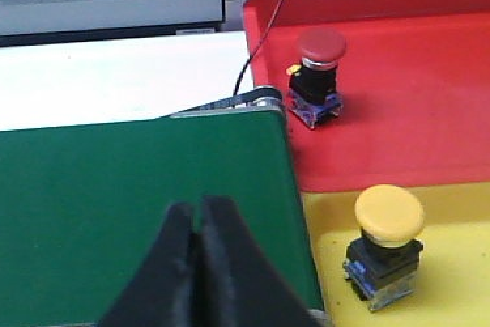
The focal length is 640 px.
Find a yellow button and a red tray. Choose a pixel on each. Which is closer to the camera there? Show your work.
Yellow button: at (390, 213), depth ≈ 35.8 cm
Red tray: at (477, 77), depth ≈ 55.2 cm
Comparison: 35.8 < 55.2
Closer to the camera: yellow button
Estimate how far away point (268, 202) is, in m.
0.383
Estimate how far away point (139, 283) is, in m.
0.086
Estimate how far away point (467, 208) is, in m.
0.432
